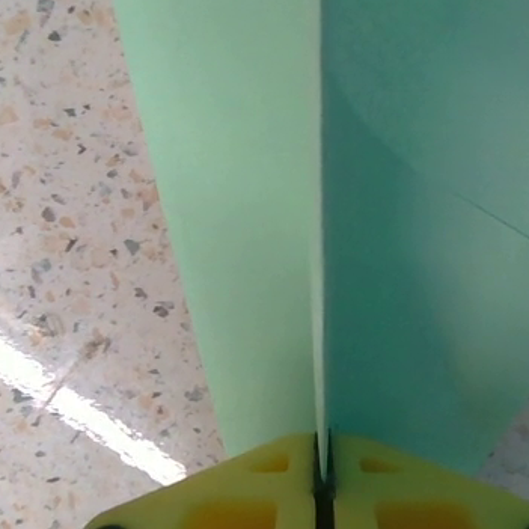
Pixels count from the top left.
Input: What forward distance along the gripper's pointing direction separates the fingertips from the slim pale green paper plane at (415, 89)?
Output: 3.6 centimeters forward.
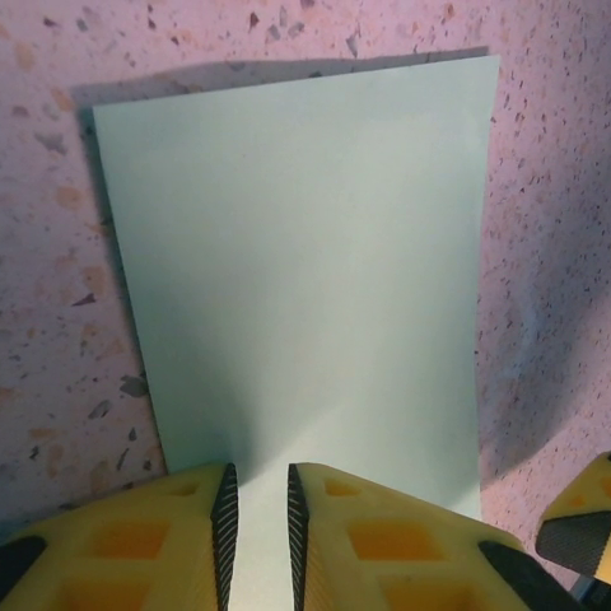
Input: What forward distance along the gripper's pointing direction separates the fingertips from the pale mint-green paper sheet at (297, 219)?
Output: 1.9 centimeters forward.
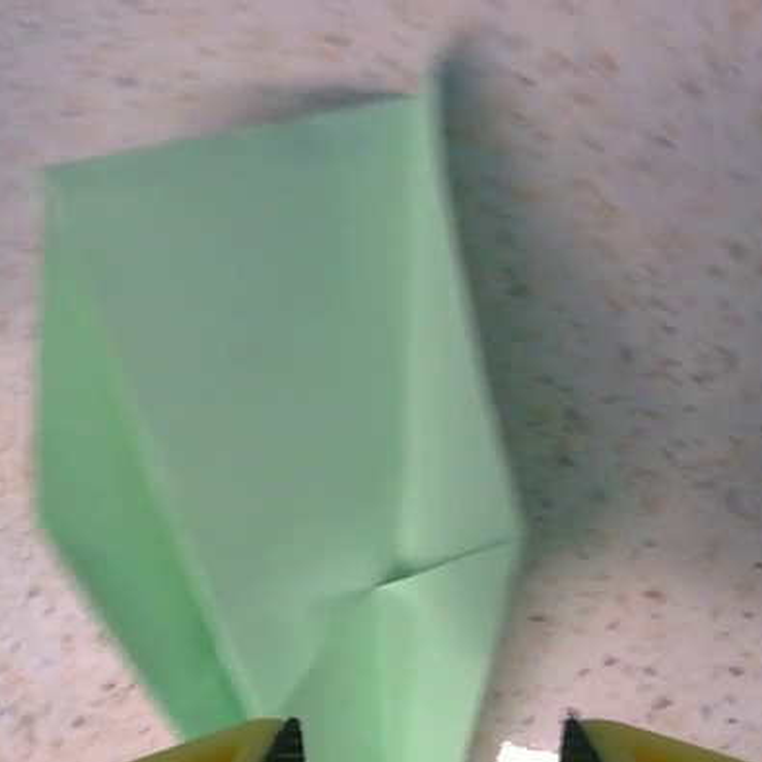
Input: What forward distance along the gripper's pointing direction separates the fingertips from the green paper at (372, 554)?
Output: 7.9 centimeters forward.
